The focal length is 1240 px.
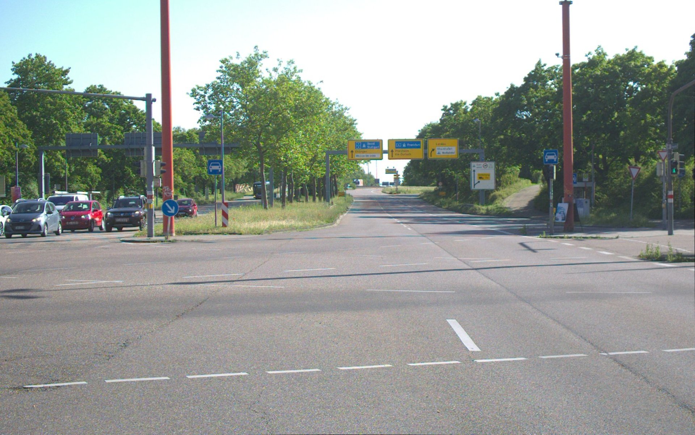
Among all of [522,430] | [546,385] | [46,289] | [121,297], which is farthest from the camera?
[46,289]

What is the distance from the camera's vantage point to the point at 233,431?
842 cm

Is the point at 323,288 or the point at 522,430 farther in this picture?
the point at 323,288

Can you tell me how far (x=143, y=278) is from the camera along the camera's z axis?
2333 centimetres

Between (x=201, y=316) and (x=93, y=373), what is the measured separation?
16.2 feet

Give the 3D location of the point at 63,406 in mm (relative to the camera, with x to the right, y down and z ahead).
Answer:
(-2142, 1455, 9422)

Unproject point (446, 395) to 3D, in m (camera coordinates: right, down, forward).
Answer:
(0.81, 1.45, 9.90)

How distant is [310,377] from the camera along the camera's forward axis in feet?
35.7

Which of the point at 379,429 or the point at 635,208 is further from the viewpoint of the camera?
the point at 635,208

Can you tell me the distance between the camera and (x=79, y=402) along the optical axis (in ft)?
31.2

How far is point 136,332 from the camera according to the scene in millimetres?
14179

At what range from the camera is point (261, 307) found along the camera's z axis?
17.2 meters

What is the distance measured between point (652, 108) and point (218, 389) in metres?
65.7

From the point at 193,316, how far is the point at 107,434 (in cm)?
783

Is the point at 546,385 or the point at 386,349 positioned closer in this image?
the point at 546,385

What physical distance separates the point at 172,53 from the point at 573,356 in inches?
1476

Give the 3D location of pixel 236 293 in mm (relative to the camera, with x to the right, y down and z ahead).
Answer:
(-1725, 1256, 19637)

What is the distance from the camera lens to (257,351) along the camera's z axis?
491 inches

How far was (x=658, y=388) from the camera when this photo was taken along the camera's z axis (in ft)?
33.9

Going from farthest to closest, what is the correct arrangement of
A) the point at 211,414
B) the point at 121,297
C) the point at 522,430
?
the point at 121,297 → the point at 211,414 → the point at 522,430

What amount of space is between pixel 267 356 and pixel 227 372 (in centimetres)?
114

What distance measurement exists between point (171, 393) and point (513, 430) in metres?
3.09

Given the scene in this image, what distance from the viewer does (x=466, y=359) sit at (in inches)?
473
